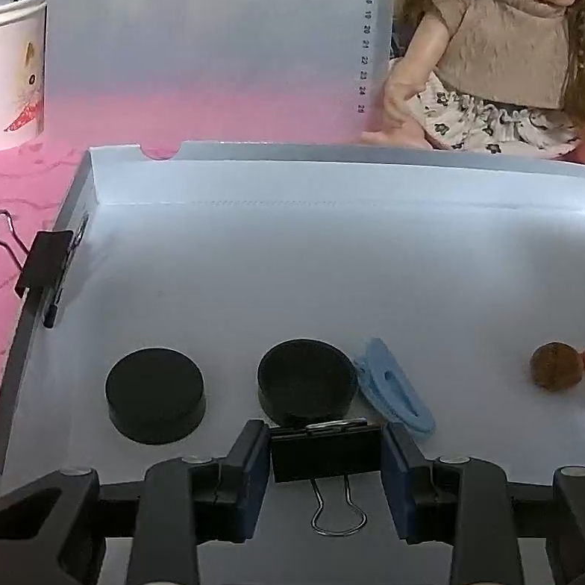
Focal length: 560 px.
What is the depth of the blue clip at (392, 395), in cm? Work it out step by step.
True span ≈ 3.4 cm
Edge pixels: (364, 354), (418, 434)
Span in pixels = √((418 - 364)² + (434 - 354)²) = 97 px
Depth = focal length · true span / span in pixels = 560 · 3.4 / 97 = 19.6 cm
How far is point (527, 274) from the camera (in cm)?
26.4
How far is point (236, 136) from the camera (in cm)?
34.0
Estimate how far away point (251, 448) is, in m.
0.118
